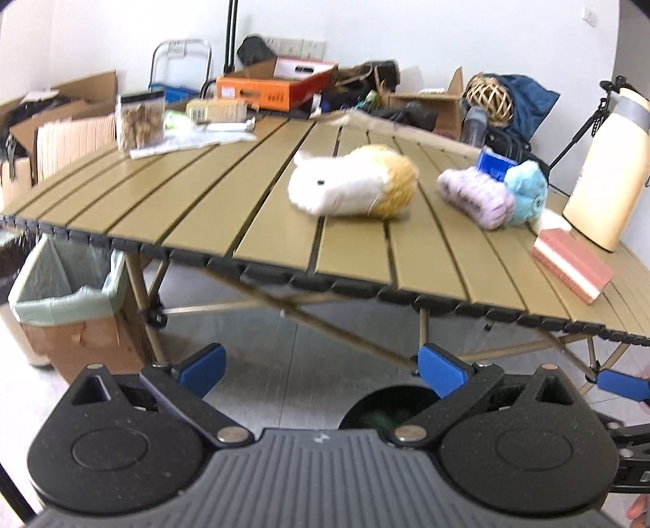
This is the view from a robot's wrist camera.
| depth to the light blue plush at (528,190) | 32 centimeters |
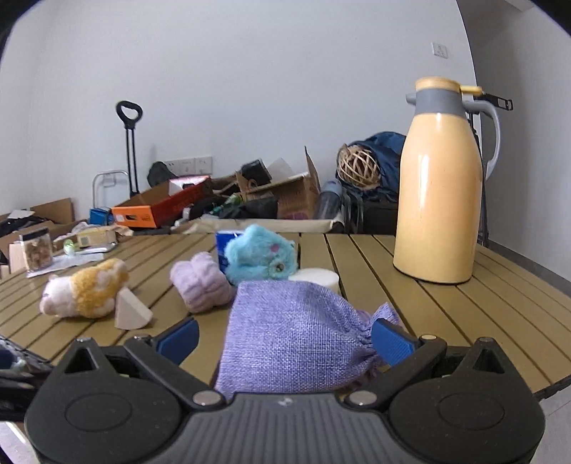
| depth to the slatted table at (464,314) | 26 centimeters |
